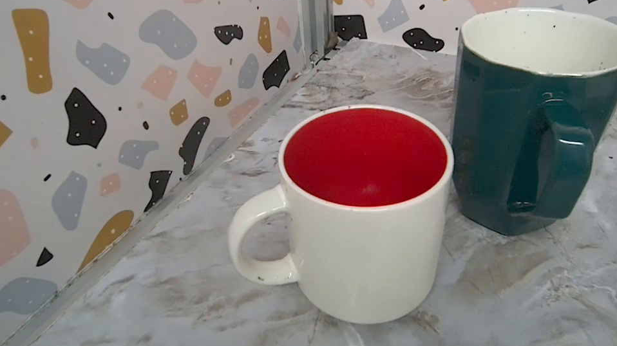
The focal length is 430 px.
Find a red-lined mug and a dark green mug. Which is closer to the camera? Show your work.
Red-lined mug: at (364, 159), depth ~ 25.2 cm
Dark green mug: at (536, 84), depth ~ 19.9 cm
Depths: 19.9 < 25.2
Answer: dark green mug
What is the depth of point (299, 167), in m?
0.228
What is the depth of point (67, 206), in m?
0.312
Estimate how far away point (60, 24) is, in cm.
28.4
